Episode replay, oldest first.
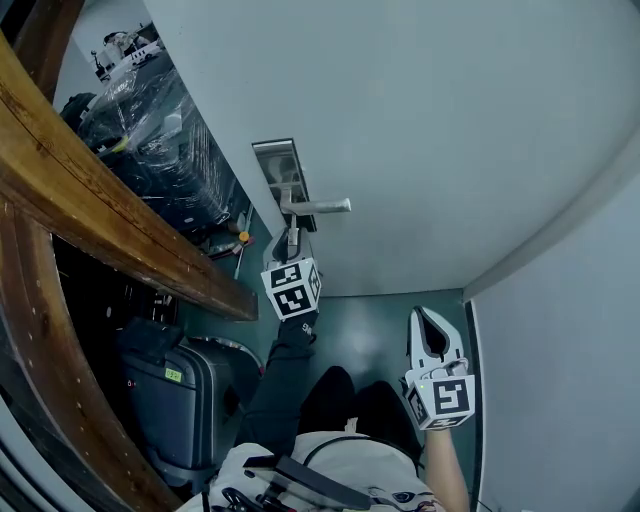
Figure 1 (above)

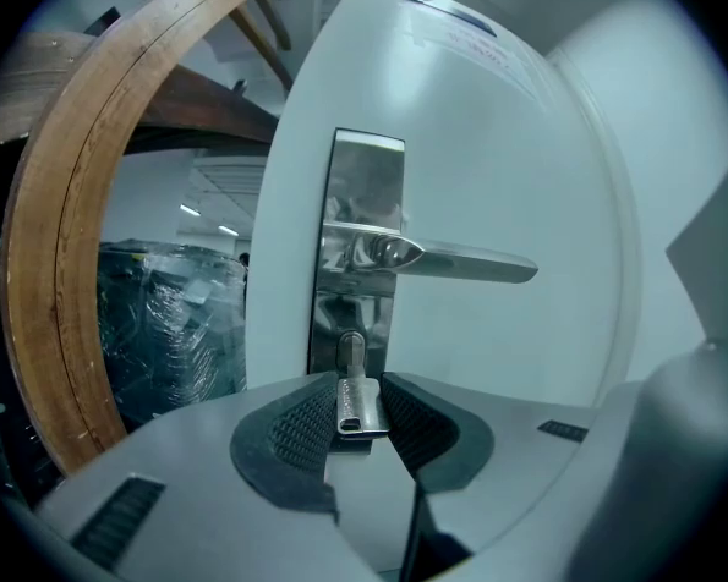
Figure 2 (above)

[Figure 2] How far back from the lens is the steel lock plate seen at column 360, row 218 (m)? 0.141 meters.
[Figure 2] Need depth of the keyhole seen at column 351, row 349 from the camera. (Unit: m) 0.148 meters.
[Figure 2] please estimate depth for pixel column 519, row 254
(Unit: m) 0.181 meters.
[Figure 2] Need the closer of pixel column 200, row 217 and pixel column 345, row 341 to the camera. Pixel column 345, row 341.
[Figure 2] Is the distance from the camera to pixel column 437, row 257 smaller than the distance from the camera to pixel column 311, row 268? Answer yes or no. Yes.
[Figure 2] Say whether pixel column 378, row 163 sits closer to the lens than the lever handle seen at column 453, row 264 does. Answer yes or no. No.
